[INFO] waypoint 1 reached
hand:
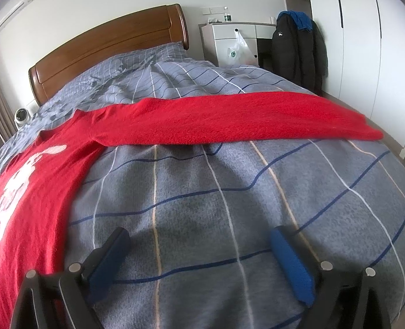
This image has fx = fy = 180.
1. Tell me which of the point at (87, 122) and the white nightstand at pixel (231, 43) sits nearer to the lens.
The point at (87, 122)
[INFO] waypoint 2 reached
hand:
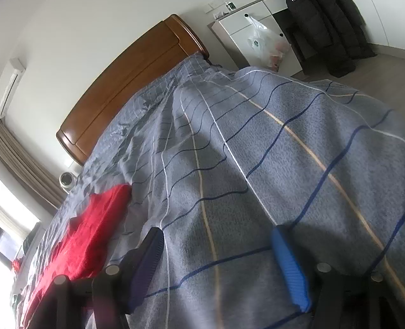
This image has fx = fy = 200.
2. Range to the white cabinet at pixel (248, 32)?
118.2 cm
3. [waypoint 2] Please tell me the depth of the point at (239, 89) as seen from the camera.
27.3 cm
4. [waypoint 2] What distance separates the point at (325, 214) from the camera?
9.0 cm
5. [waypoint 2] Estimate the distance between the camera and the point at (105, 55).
154.3 cm
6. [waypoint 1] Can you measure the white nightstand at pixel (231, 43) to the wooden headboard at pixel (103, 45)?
120.0 cm
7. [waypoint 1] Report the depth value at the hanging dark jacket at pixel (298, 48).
124.2 cm
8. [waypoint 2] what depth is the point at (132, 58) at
153.3 cm
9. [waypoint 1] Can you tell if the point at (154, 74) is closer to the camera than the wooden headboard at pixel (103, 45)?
Yes
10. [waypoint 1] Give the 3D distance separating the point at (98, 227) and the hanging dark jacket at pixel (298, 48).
188.0 cm
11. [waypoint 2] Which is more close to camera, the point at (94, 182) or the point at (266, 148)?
The point at (266, 148)
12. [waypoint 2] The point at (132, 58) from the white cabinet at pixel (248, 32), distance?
104.1 cm
